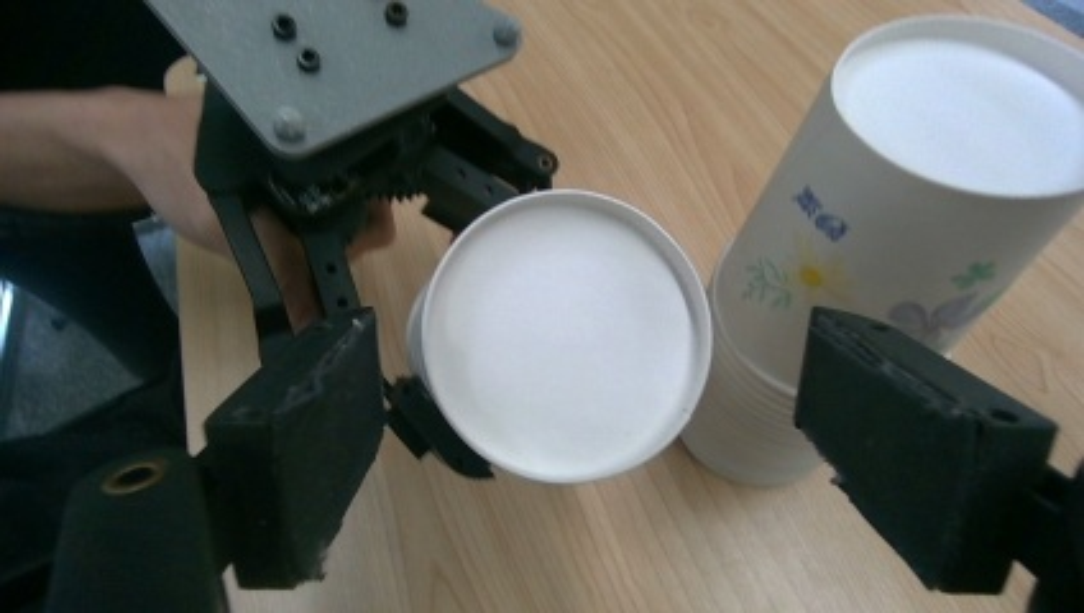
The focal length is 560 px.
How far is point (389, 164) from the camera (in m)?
0.154
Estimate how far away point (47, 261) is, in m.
0.396
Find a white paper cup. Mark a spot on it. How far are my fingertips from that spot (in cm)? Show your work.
Where the fingertips would meet: pixel (584, 338), depth ≈ 11.2 cm
White paper cup: pixel (558, 335), depth ≈ 12.4 cm
Forward = object depth - fingertip depth = 12.4 - 11.2 = 1.2 cm
Right of the fingertips ≈ -0.5 cm
Down from the fingertips ≈ 0.0 cm
Straight-line distance = √(forward² + right² + down²) = √(1.2² + (-0.5)² + 0.0²) = 1.3 cm
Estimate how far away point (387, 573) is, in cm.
23.6
